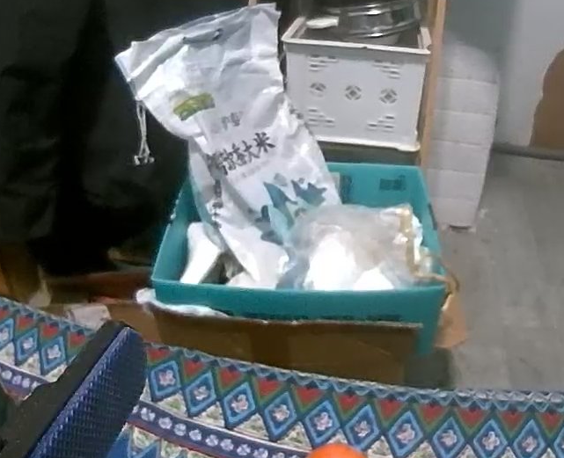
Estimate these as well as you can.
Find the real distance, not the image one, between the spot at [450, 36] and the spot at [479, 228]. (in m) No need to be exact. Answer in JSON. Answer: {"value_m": 0.51}
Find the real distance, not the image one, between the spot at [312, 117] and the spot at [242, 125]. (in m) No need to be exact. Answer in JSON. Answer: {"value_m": 0.17}
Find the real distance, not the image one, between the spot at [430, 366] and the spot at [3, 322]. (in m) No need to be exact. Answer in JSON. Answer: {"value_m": 0.73}
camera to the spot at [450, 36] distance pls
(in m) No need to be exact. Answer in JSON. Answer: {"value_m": 1.05}
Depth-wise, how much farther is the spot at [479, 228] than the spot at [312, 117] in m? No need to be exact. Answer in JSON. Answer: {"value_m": 0.48}
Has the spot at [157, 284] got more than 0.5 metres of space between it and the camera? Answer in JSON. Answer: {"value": true}
